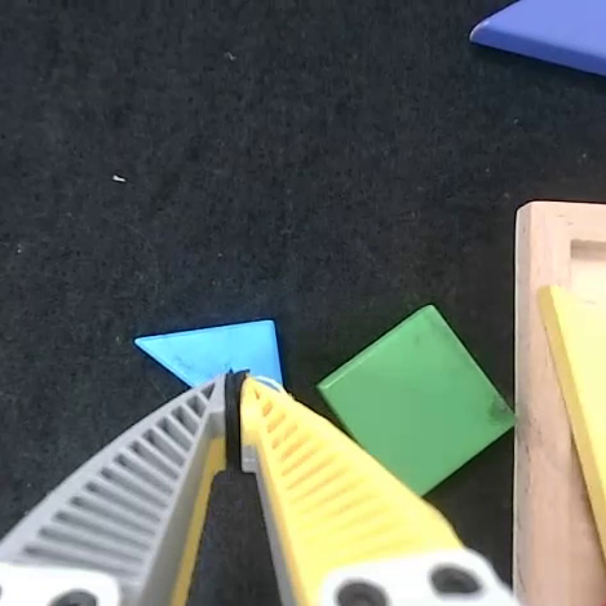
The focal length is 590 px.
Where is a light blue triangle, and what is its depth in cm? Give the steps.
Position in the image: (213, 353)
Edges: (163, 365), (277, 350)
Size in the image = √((277 − 163)² + (365 − 350)²) = 115 px
Actual size ≈ 2.8 cm
Depth = focal length × actual size ÷ size in the image = 590 × 2.8 ÷ 115 = 14.4 cm
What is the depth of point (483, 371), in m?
0.149
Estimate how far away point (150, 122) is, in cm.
15.6
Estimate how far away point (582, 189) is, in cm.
15.6
